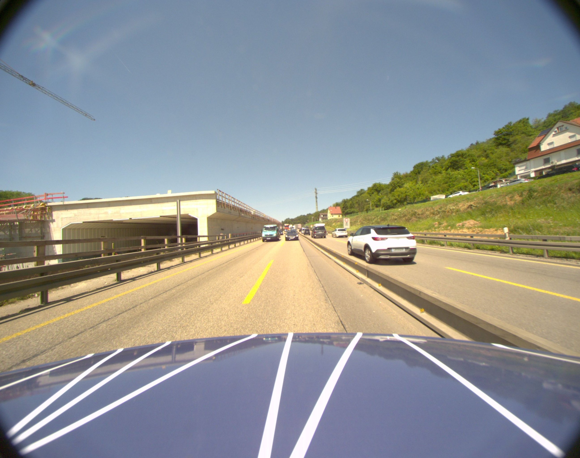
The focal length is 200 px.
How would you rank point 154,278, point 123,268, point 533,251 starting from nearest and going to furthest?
point 123,268 → point 154,278 → point 533,251

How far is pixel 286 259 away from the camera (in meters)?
11.2

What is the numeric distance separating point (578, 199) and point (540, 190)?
680cm

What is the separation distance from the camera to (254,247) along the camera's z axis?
20.2 m

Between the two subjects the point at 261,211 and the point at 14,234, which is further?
the point at 261,211

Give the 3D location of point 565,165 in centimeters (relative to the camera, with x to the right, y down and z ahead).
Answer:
(5303, -1268, 3934)

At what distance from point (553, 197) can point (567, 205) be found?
2.33 metres

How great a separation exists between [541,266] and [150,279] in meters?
14.3

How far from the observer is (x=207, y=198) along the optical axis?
23.5 meters

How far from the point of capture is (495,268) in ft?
24.3

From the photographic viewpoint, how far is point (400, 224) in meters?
45.8

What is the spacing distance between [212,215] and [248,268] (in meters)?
16.6

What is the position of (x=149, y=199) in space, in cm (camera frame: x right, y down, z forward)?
(-1642, -364, 2355)

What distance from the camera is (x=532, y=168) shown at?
44171mm

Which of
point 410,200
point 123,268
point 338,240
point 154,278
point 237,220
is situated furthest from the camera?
point 410,200

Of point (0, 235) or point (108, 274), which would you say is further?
point (0, 235)

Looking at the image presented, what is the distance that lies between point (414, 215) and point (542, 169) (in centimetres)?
2722

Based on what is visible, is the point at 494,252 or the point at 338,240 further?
the point at 338,240

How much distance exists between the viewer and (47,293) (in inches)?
177

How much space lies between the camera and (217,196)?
23.8 m

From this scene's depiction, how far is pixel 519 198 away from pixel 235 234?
1545 inches

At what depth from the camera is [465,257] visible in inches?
385

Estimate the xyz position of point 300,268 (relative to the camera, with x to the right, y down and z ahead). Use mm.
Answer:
(378, 1565, 8497)
